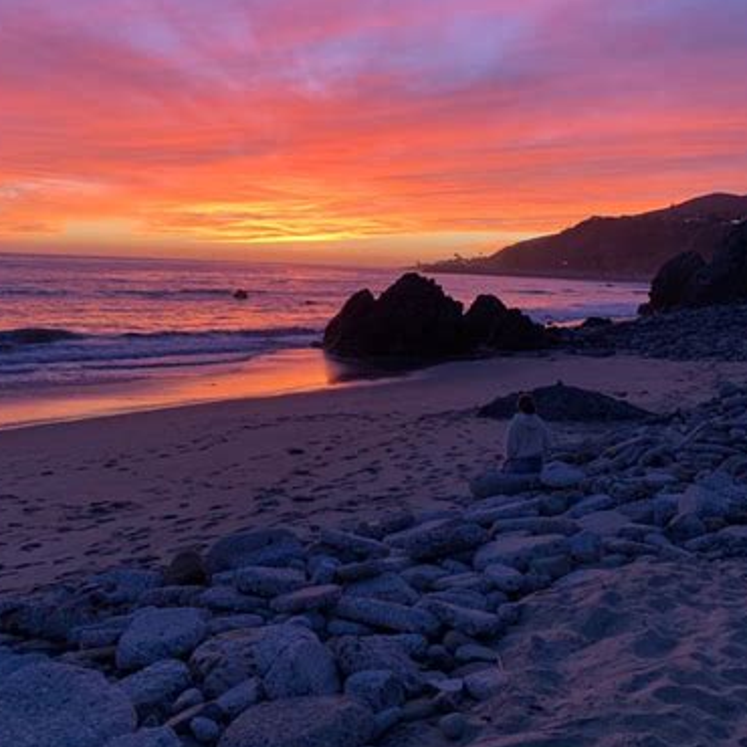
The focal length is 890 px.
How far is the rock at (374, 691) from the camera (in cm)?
390.8
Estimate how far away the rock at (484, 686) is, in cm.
401.6
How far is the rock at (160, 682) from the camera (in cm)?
414.1
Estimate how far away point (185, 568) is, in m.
5.90
